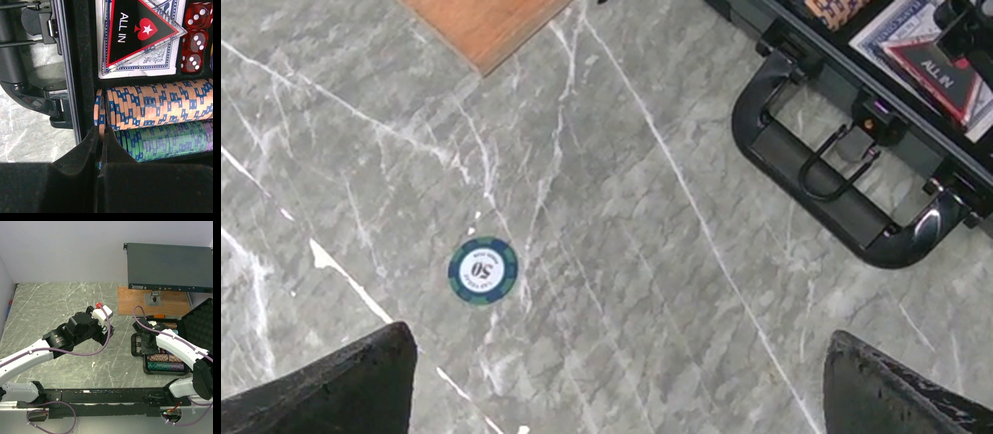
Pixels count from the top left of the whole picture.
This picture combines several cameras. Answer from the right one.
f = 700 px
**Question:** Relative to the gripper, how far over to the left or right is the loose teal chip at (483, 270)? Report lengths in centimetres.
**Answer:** Left by 9.0cm.

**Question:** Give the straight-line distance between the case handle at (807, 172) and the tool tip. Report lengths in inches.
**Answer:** About 10.5in.

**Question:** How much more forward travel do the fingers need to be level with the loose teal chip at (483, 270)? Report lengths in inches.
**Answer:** About 6.6in.

